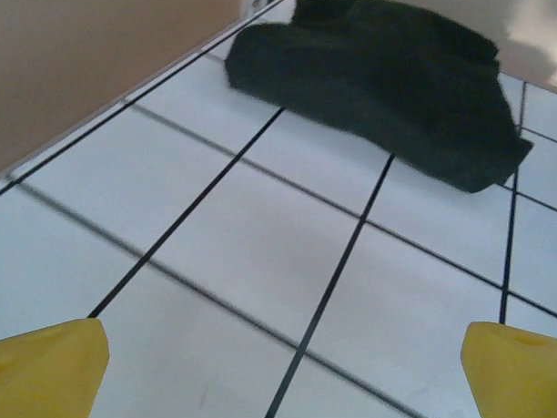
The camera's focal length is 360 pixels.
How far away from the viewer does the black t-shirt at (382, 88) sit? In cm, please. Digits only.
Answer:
25.7
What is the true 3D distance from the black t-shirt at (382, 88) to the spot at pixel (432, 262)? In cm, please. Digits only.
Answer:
12.6
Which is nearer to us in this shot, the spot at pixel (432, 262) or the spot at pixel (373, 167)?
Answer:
spot at pixel (432, 262)
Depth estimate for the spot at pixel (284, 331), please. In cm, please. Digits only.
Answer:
19.0
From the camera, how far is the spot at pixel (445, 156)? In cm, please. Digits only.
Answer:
25.2
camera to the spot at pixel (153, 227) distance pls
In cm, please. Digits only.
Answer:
21.7
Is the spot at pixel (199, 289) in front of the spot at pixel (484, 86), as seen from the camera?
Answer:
Yes.
